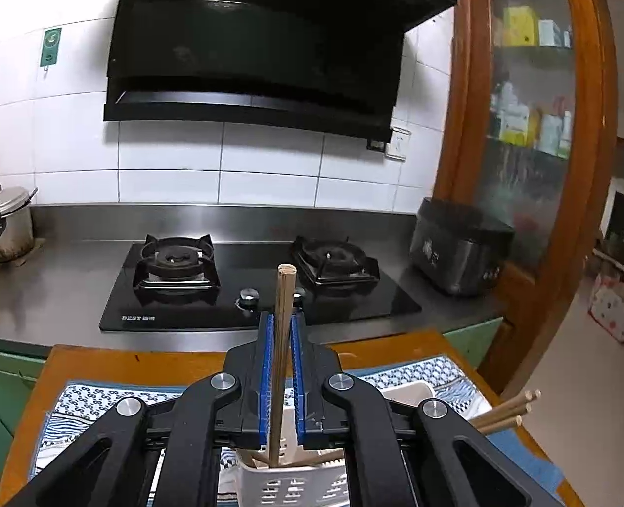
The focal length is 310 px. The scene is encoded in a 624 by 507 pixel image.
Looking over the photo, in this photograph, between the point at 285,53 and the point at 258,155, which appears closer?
the point at 285,53

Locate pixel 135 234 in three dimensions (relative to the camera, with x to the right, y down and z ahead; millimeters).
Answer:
(-555, -58, 847)

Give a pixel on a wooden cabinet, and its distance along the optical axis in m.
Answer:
(527, 122), 0.789 m

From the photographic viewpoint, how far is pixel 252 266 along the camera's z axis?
0.830 meters

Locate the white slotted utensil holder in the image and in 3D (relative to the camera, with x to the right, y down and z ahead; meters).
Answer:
(295, 488), at (-0.009, 0.205, 0.207)

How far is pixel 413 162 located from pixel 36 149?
1.350m

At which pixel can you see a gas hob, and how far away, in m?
(255, 280), 0.762 m

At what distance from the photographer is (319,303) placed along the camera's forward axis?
0.715 metres

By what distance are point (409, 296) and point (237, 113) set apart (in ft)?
2.290

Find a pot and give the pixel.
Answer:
(8, 231)

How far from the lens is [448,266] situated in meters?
0.811

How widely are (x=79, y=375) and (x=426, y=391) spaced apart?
484mm

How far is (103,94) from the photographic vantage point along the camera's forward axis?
2.147 ft

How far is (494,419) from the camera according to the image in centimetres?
17.5

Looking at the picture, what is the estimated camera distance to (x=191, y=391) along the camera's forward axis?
2.85 inches

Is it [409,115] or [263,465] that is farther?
[409,115]

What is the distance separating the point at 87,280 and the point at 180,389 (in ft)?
1.463

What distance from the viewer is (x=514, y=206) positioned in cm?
89.1

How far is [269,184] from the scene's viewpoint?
3.159 feet

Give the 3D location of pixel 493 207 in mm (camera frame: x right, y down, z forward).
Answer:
(679, -161, 982)

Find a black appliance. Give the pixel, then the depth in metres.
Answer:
(458, 251), 0.778 metres

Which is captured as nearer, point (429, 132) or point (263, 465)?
point (263, 465)

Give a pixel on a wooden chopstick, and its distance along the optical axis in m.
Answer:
[283,345], 0.114 m
